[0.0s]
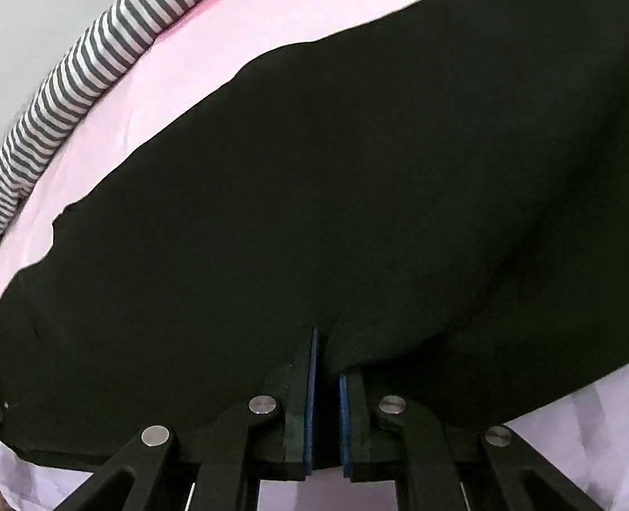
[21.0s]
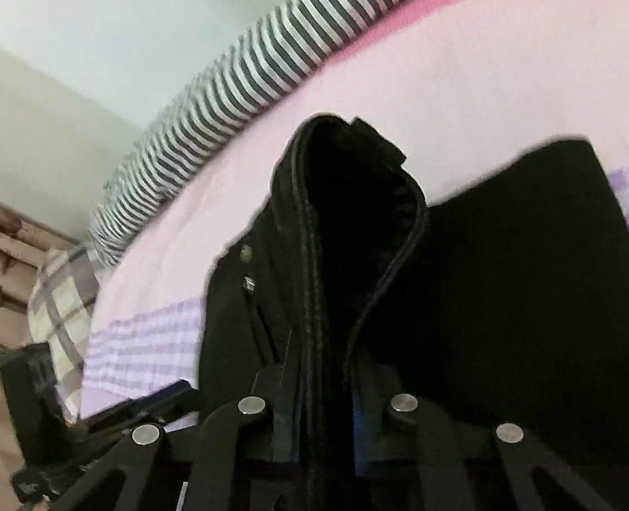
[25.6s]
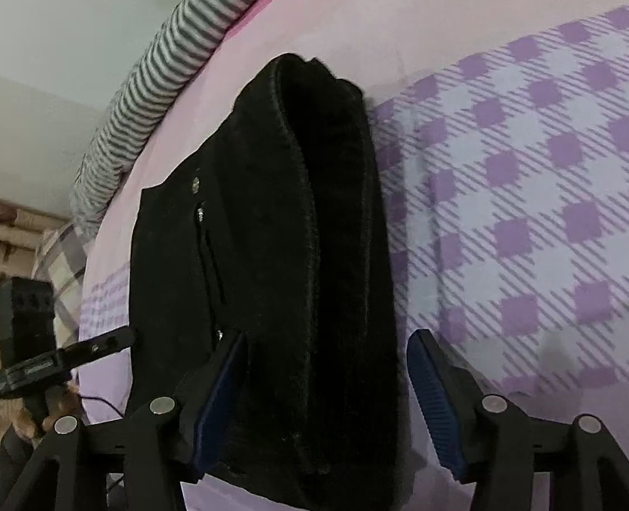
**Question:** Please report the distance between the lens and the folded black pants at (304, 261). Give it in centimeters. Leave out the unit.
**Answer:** 11.3

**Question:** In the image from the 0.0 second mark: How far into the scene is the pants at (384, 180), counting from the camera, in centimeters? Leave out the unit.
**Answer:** 13.2

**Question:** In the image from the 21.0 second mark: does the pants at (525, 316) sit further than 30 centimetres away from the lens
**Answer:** No.

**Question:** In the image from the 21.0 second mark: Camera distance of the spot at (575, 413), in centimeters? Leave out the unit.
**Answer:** 9.5

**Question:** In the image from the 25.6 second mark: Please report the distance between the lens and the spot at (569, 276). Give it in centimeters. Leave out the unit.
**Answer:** 8.5

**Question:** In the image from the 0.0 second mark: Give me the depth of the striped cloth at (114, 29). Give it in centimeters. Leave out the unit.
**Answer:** 31.2

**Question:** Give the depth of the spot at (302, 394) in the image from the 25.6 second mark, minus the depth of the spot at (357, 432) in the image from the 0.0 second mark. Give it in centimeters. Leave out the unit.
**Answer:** 3.1

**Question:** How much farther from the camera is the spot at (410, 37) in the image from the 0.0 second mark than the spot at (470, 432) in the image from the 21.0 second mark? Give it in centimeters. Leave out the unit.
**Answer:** 7.9

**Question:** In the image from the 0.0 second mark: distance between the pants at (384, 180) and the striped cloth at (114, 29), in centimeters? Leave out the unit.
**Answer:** 41.7

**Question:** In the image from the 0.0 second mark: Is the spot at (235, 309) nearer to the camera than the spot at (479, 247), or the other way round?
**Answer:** spot at (479, 247)

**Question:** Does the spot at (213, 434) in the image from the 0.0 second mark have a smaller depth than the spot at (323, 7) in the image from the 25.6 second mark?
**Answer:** Yes.

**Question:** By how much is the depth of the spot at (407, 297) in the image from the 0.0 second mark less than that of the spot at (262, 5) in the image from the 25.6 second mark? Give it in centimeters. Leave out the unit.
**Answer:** 21.7

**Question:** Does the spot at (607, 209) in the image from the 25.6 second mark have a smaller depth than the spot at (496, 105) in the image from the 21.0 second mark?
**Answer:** Yes.

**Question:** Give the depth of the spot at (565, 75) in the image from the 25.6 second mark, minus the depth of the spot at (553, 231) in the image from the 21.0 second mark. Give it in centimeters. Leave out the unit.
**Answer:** -3.2

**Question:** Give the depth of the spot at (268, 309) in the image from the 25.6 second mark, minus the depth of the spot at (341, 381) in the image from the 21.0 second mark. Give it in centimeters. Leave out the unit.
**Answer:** 3.0

